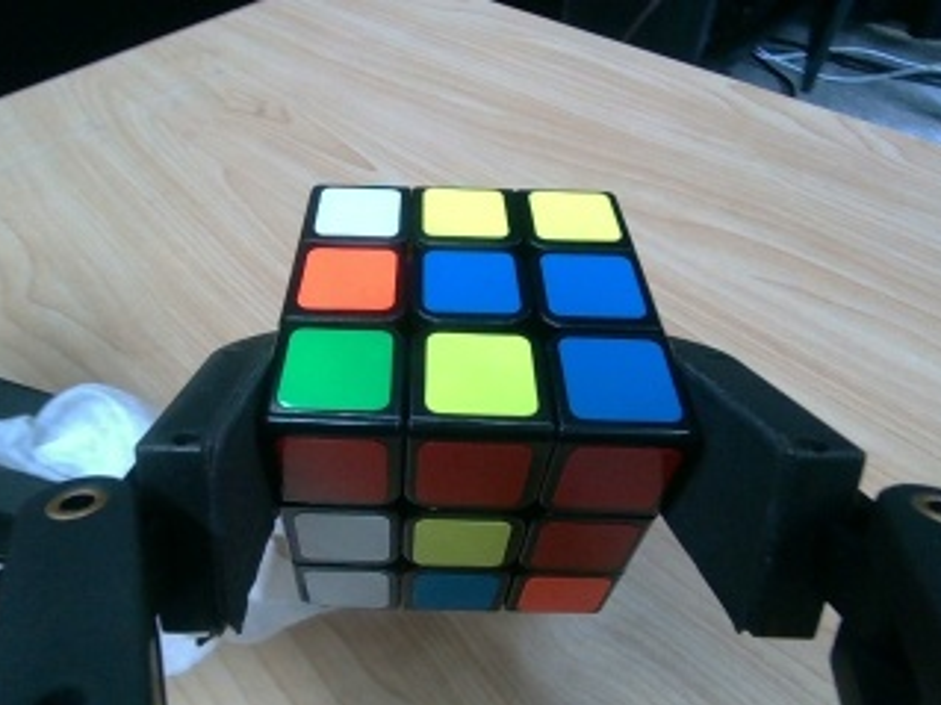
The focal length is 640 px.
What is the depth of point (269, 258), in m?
0.274
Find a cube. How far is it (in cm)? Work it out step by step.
Location: (470, 323)
Edges: (271, 394), (695, 405)
Apparent size = √((695 − 271)² + (405 − 394)²) = 424 px
Actual size ≈ 5.3 cm
Depth = focal length × actual size ÷ apparent size = 640 × 5.3 ÷ 424 = 8.0 cm
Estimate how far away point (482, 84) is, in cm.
36.8
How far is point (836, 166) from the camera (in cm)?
29.4
